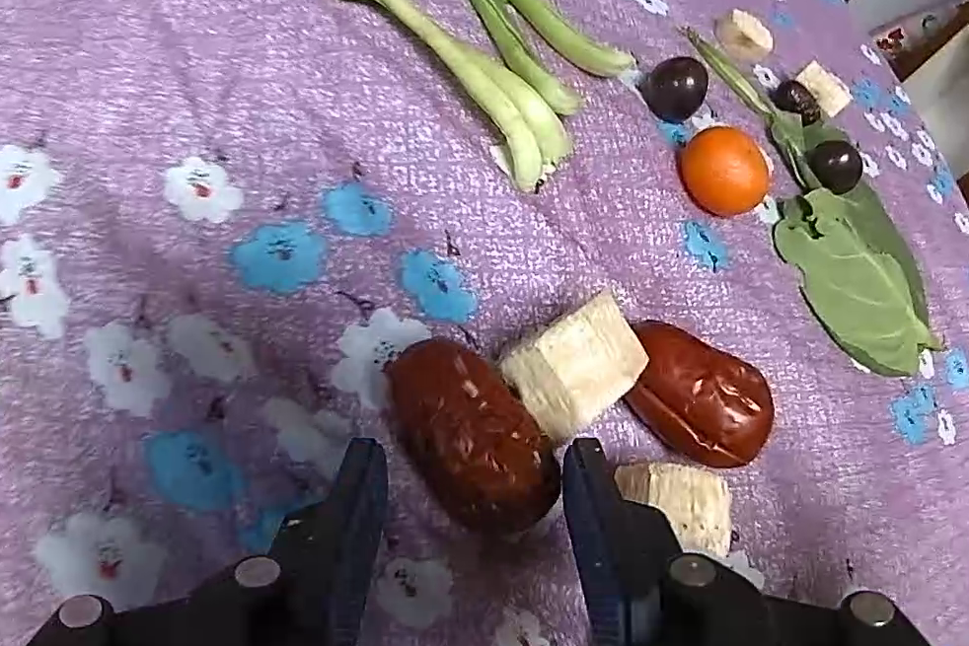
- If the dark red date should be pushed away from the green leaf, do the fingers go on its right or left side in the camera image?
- right
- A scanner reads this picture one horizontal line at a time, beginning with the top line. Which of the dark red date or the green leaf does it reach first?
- the green leaf
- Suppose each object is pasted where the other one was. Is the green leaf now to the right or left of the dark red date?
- left
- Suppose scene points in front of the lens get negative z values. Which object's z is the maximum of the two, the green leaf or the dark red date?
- the dark red date
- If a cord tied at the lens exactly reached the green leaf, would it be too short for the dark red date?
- no
